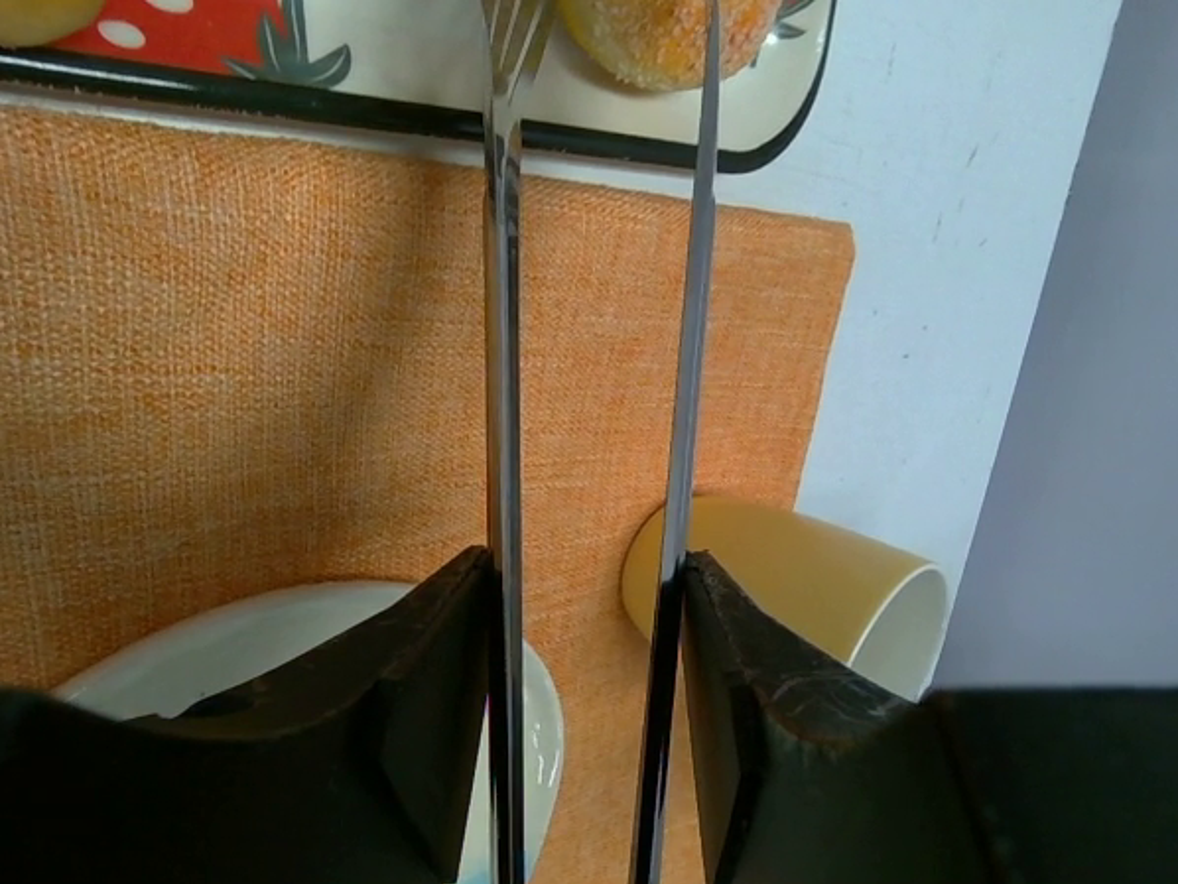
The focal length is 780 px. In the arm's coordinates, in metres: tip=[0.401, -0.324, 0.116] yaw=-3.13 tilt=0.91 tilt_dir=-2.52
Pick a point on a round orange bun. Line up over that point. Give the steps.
Round orange bun: pixel (651, 40)
Spot straight below the gripper: (360, 453)
Offset right in the image ≈ 0.084 m
Offset up in the image ≈ 0.101 m
Image right, in the arm's axes = (cos(yaw), sin(yaw)) = (cos(-3.13), sin(-3.13)) = (-1.000, -0.012)
Image up, in the arm's axes = (-sin(yaw), cos(yaw)) = (0.012, -1.000)
Move = offset right × image right + offset up × image up = 0.084 × (-1.000, -0.012) + 0.101 × (0.012, -1.000) = (-0.083, -0.102) m
Goal = tip + move = (0.401, -0.324) + (-0.083, -0.102) = (0.318, -0.426) m
Length of the move = √((-0.083)² + (-0.102)²) = 0.132 m
Already lined up (within 0.02 m)? 0.132 ≥ 0.02, so no
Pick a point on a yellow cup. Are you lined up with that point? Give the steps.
Yellow cup: pixel (869, 601)
Spot straight below the gripper: (360, 453)
Offset right in the image ≈ 0.108 m
Offset up in the image ≈ -0.053 m
Image right, in the arm's axes = (cos(yaw), sin(yaw)) = (cos(-3.13), sin(-3.13)) = (-1.000, -0.012)
Image up, in the arm's axes = (-sin(yaw), cos(yaw)) = (0.012, -1.000)
Move = offset right × image right + offset up × image up = 0.108 × (-1.000, -0.012) + (-0.053) × (0.012, -1.000) = (-0.109, 0.052) m
Goal = tip + move = (0.401, -0.324) + (-0.109, 0.052) = (0.292, -0.272) m
Length of the move = √((-0.109)² + 0.052²) = 0.121 m
Lined up (within 0.02 m)? 0.121 ≥ 0.02, so no
